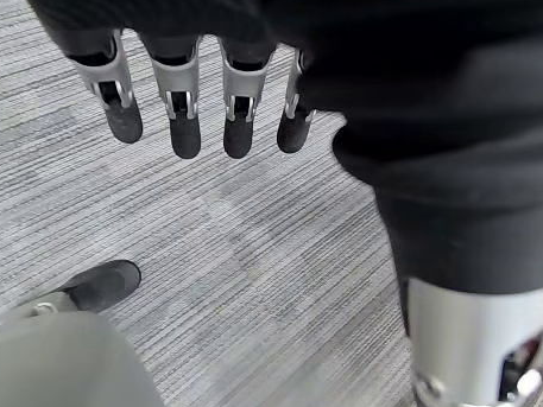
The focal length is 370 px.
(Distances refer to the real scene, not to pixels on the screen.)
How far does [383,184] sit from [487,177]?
0.015 metres

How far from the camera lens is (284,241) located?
27.08 inches

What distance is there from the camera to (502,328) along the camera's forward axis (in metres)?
0.075

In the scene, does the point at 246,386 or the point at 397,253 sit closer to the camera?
the point at 397,253

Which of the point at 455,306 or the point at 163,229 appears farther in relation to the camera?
the point at 163,229

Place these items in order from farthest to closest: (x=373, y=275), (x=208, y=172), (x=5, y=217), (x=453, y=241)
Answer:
1. (x=373, y=275)
2. (x=208, y=172)
3. (x=5, y=217)
4. (x=453, y=241)

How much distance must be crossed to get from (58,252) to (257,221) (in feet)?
1.055

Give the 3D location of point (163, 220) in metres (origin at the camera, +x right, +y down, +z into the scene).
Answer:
(-0.174, 0.027, 0.582)

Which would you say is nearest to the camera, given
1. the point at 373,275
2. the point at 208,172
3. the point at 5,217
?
the point at 5,217

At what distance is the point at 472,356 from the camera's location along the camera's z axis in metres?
0.080

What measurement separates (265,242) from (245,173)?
0.129 m

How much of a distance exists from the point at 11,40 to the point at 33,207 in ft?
0.789

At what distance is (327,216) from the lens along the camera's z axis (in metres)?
0.743

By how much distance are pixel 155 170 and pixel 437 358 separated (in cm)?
55.2

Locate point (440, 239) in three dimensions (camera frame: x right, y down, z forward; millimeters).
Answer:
(29, 6, 69)

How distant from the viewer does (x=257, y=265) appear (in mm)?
657

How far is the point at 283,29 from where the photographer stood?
0.062 metres

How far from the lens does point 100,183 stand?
544 millimetres

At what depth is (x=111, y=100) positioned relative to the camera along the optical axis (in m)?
0.140

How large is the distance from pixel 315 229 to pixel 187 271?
265 millimetres

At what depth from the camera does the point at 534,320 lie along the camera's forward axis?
7.3 centimetres

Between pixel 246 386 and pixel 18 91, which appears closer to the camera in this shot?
pixel 18 91

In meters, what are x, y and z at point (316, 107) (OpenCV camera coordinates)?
(0.008, -0.018, 0.070)
